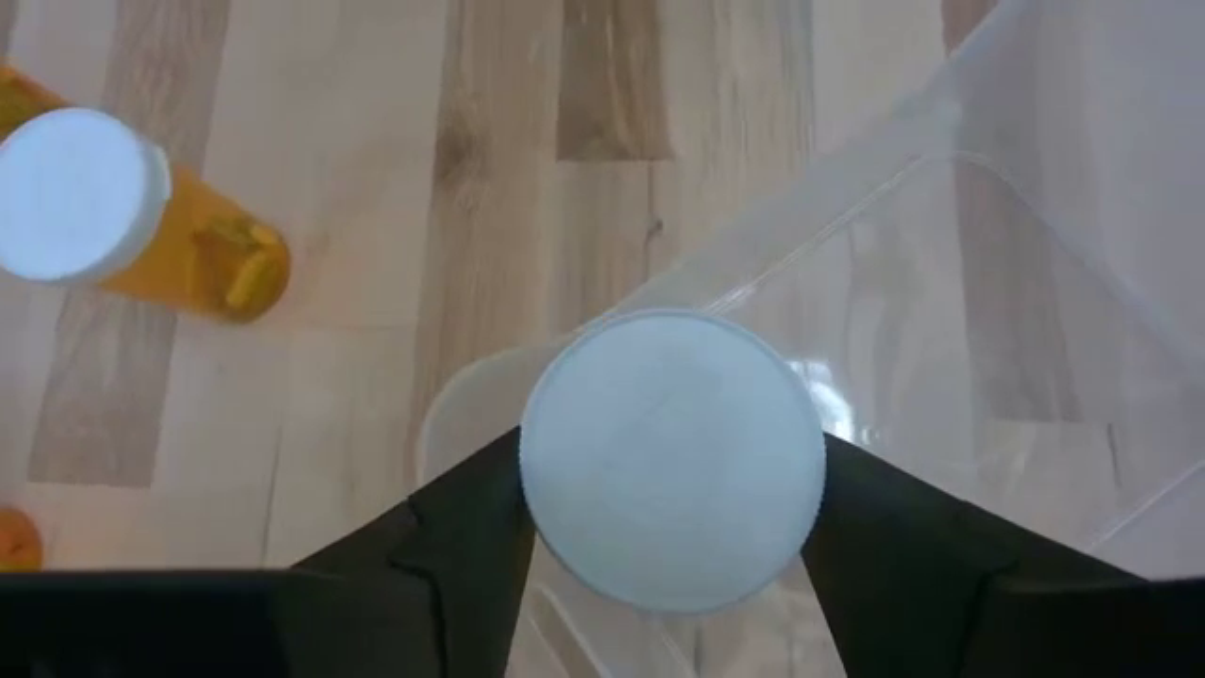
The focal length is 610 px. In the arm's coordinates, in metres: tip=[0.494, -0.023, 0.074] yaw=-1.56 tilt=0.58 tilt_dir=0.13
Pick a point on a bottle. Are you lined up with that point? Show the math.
Bottle: pixel (119, 225)
Going straight down, the gripper lands at: (664, 445)
Error right in the image ≈ -0.129 m
Error up in the image ≈ 0.054 m
Image right, in the arm's axes = (cos(yaw), sin(yaw)) = (cos(-1.56), sin(-1.56)) = (0.011, -1.000)
Image up, in the arm's axes = (-sin(yaw), cos(yaw)) = (1.000, 0.011)
Move = error right · image right + error up · image up = -0.129 · (0.011, -1.000) + 0.054 · (1.000, 0.011) = (0.053, 0.130) m
Goal = tip + move = (0.494, -0.023) + (0.053, 0.130) = (0.547, 0.107) m
Distance to move = √(0.053² + 0.130²) = 0.140 m
Lined up (within 0.02 m)? 0.140 ≥ 0.02, so no
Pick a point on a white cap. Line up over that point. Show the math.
White cap: pixel (85, 176)
Going straight down, the gripper lands at: (664, 445)
Error right in the image ≈ -0.140 m
Error up in the image ≈ 0.068 m
Image right, in the arm's axes = (cos(yaw), sin(yaw)) = (cos(-1.56), sin(-1.56)) = (0.011, -1.000)
Image up, in the arm's axes = (-sin(yaw), cos(yaw)) = (1.000, 0.011)
Move = error right · image right + error up · image up = -0.140 · (0.011, -1.000) + 0.068 · (1.000, 0.011) = (0.066, 0.141) m
Goal = tip + move = (0.494, -0.023) + (0.066, 0.141) = (0.560, 0.118) m
Distance to move = √(0.066² + 0.141²) = 0.156 m
Lined up before the move (within 0.02 m)? 0.156 ≥ 0.02, so no
